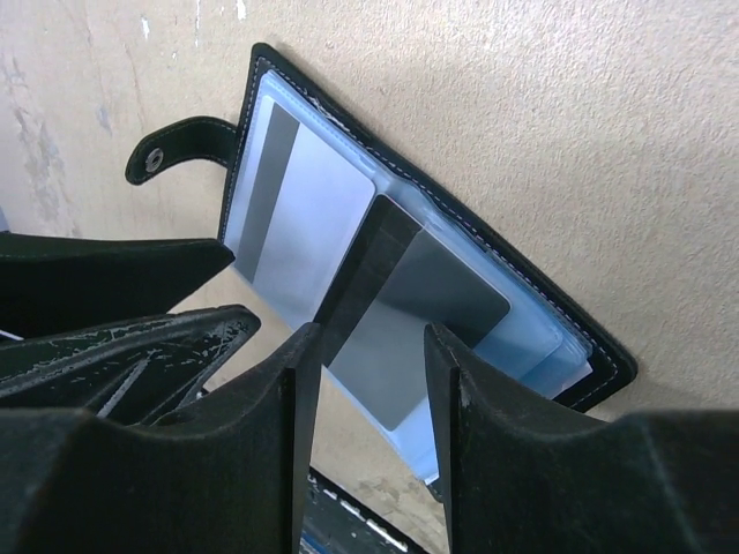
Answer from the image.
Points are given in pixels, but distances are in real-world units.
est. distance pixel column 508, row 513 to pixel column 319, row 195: 12.3 centimetres
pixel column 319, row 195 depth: 16.1 centimetres
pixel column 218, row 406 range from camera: 7.9 centimetres
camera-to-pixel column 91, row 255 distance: 15.5 centimetres
